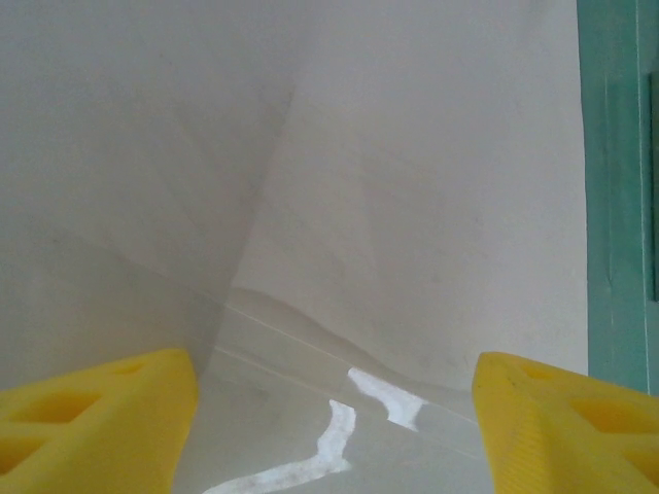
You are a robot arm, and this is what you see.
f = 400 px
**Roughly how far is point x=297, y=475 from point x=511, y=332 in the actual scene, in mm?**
81 mm

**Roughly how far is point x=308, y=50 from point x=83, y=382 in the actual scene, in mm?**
88 mm

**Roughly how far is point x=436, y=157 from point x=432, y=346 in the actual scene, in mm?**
55 mm

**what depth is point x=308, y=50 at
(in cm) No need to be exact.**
10 cm

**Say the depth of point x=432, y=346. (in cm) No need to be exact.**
12 cm

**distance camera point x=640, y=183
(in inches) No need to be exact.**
6 in

